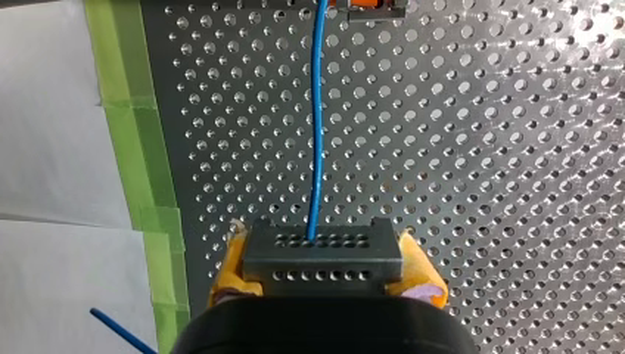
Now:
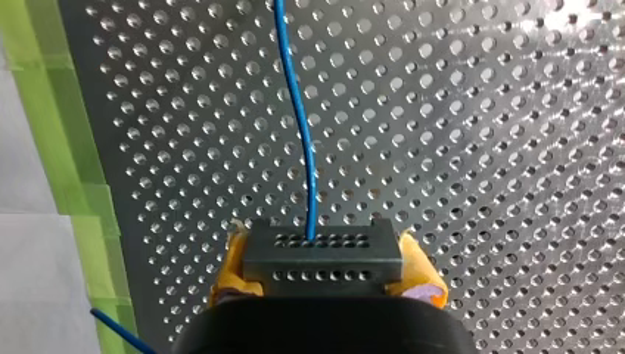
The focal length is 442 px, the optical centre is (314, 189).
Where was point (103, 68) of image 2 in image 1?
[184, 111]
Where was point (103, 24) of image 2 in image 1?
[188, 76]
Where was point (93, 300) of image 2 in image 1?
[156, 305]
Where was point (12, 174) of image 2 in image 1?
[96, 194]
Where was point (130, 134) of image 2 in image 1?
[202, 167]
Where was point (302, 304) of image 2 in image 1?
on the gripper
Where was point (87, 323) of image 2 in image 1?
[148, 325]
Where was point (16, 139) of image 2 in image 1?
[103, 165]
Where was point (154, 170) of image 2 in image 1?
[219, 198]
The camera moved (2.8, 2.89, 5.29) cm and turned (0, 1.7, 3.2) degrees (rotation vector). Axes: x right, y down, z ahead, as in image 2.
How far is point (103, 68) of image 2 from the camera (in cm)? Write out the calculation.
In image 1: (184, 111)
Lens distortion: small
With the camera's turn undone = (184, 111) rotated by (0, -1.7, -3.2) degrees = (165, 118)
Parallax in x = 165 - 103 = 62 px
Pixels from centre = 165 - 314 = -149 px
Depth = (focal length * move right - pixels from centre * move ahead) / parallax = (442 * 2.8 - (-149) * 5.29) / 62 = (1237.6 - (-788.21)) / 62 = 2025.81 / 62 = 32.7 cm
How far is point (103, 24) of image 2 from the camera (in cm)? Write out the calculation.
In image 1: (188, 76)
Lens distortion: small
With the camera's turn undone = (188, 76) rotated by (0, -1.7, -3.2) degrees = (168, 83)
Parallax in x = 168 - 103 = 65 px
Pixels from centre = 168 - 314 = -146 px
Depth = (focal length * move right - pixels from centre * move ahead) / parallax = (442 * 2.8 - (-146) * 5.29) / 65 = (1237.6 - (-772.34)) / 65 = 2009.94 / 65 = 30.9 cm
